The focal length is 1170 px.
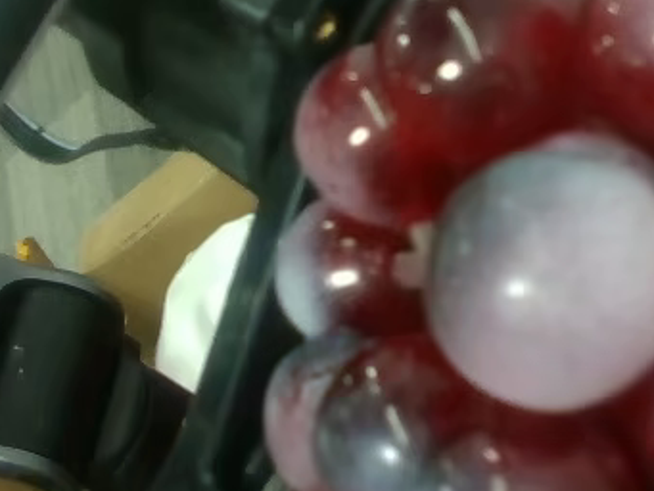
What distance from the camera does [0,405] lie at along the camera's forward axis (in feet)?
1.467

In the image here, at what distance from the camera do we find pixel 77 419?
46.0 cm

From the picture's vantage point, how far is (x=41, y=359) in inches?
18.02

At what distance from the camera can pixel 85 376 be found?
1.527 ft

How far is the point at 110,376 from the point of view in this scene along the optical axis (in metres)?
0.479

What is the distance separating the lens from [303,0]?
5.42 inches

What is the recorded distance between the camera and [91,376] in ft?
1.537
